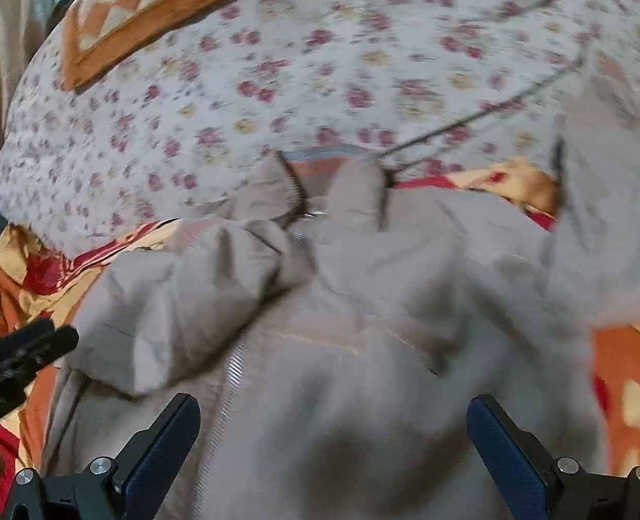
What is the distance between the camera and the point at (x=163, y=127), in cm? About 39.4 cm.
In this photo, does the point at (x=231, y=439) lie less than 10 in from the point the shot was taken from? Yes
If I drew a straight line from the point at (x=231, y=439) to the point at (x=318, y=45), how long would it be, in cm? My estimate is 41.2 cm.
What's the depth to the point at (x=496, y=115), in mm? About 294 mm.
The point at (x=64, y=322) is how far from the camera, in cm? It's 34.4 cm away.
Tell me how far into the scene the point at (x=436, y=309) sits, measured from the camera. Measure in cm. Somewhere near 18.6 cm.
